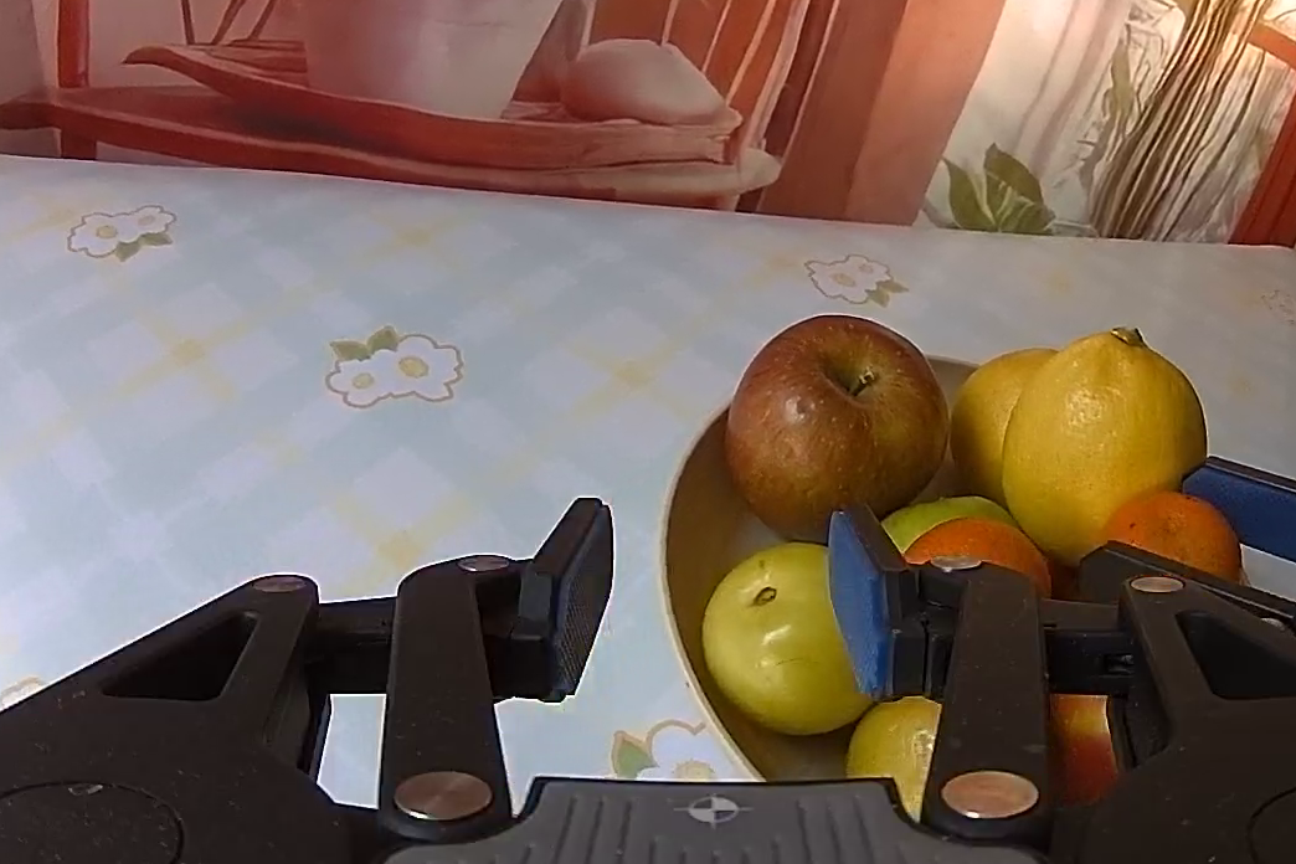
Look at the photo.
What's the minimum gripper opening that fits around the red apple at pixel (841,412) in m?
0.062 metres.

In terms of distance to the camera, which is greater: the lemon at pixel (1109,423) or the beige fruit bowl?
The beige fruit bowl.

